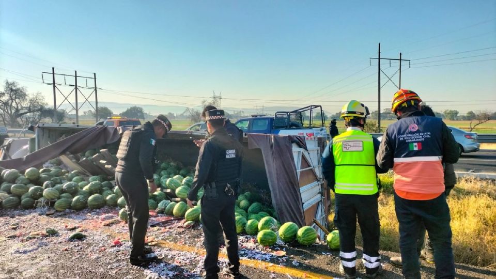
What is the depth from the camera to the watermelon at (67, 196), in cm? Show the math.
Edge pixels: (60, 195), (73, 197)
Real size across the line of sight ≈ 32.2 cm
Size in pixels = √((73 - 60)² + (197 - 195)²) = 13 px
Focal length ≈ 300 px
Depth = focal length × real size / size in pixels = 300 × 32.2 / 13 = 743.1 cm
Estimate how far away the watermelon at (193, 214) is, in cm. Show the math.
Edge pixels: (185, 213), (200, 213)
Real size across the line of sight ≈ 30.2 cm
Size in pixels = 200 - 185 = 15 px
Depth = focal length × real size / size in pixels = 300 × 30.2 / 15 = 604.0 cm
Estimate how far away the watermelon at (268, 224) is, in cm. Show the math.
Edge pixels: (257, 224), (278, 224)
Real size across the line of sight ≈ 35.9 cm
Size in pixels = 278 - 257 = 21 px
Depth = focal length × real size / size in pixels = 300 × 35.9 / 21 = 512.9 cm
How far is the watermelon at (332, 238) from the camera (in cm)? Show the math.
Edge pixels: (333, 230), (334, 250)
Real size across the line of sight ≈ 30.6 cm
Size in pixels = √((334 - 333)² + (250 - 230)²) = 20 px
Depth = focal length × real size / size in pixels = 300 × 30.6 / 20 = 459.0 cm
